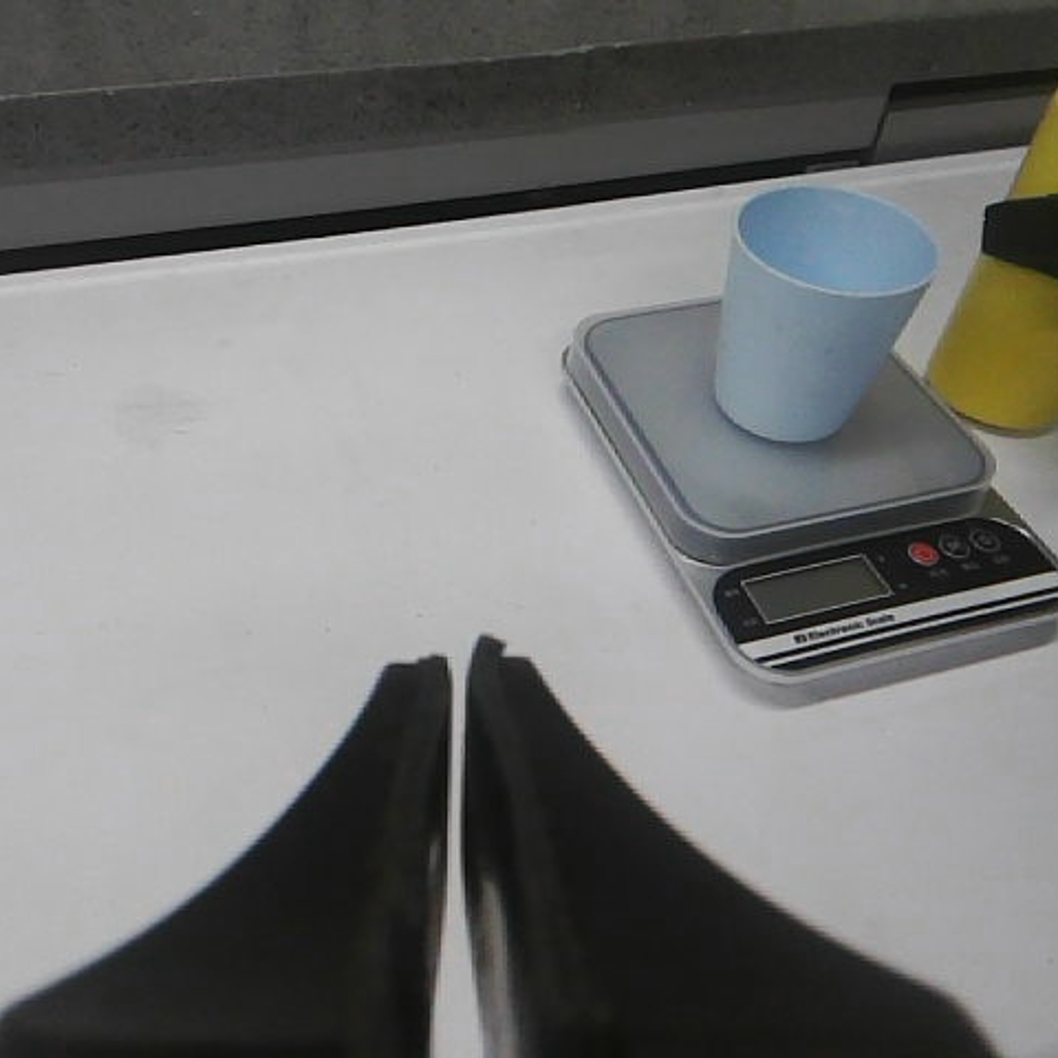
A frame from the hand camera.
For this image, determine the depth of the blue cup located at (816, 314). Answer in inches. 15.3 in
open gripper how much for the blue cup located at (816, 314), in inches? 2.6 in
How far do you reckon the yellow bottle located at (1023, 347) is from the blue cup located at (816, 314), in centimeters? 15.2 cm
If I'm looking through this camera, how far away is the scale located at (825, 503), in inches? 16.8 in
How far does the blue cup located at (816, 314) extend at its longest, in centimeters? 10.0 cm
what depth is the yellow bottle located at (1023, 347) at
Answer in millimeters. 480 mm
